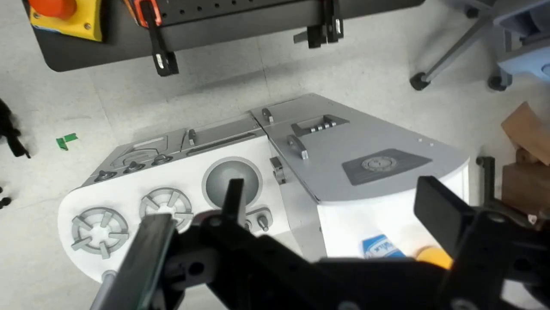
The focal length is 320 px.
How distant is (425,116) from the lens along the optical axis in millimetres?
1457

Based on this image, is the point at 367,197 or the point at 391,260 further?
the point at 367,197

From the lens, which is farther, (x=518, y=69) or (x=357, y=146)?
(x=518, y=69)

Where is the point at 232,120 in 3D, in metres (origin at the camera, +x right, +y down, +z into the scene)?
(-0.157, -0.131, 1.180)

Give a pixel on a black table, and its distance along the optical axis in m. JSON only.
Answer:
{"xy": [249, 25], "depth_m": 0.491}

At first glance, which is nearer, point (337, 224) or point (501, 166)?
point (337, 224)

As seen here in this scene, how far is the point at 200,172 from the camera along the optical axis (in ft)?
2.672

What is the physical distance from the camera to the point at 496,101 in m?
1.503

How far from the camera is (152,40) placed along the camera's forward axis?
1.482 feet

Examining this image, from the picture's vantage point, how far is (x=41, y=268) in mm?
1297

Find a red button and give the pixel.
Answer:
[53,7]

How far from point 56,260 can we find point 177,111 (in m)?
0.802

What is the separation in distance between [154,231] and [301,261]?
0.050m

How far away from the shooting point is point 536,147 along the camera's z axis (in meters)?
1.614

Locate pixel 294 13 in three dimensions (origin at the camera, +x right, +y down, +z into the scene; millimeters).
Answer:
(31, -223, 496)

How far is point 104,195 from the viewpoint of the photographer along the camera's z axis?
78.6cm

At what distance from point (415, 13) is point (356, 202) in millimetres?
1149

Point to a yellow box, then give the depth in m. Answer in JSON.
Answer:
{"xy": [79, 23], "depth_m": 0.401}

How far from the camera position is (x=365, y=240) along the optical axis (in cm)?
51.2

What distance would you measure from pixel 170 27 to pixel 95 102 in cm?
82.8
